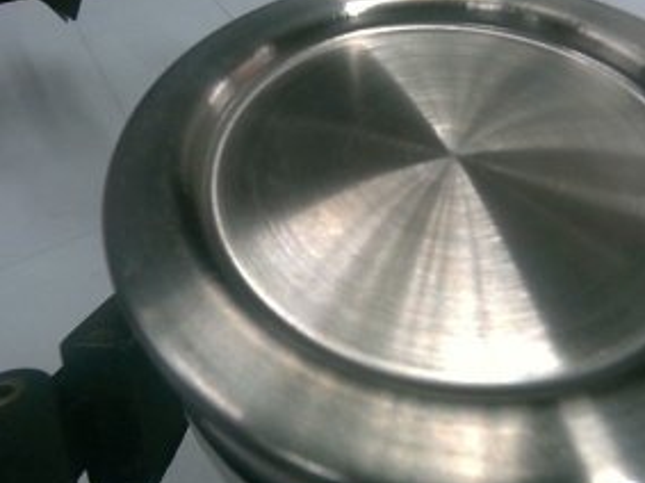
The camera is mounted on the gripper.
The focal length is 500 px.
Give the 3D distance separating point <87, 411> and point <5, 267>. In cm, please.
18.3
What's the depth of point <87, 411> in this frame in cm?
7.4
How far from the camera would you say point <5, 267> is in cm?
22.5
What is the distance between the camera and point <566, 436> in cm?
5.5
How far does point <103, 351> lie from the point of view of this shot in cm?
7.1
